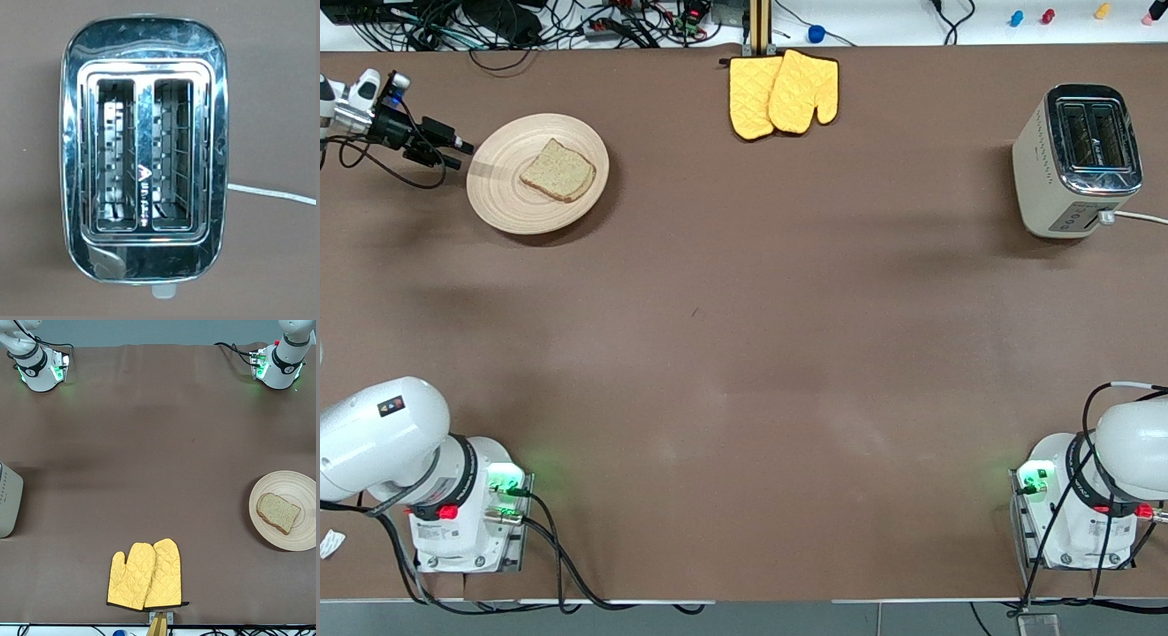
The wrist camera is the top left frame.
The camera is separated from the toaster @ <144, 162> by 44.5 centimeters.
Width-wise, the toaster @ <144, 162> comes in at 15.3 centimeters.
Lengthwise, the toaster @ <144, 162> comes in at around 24.4 centimeters.
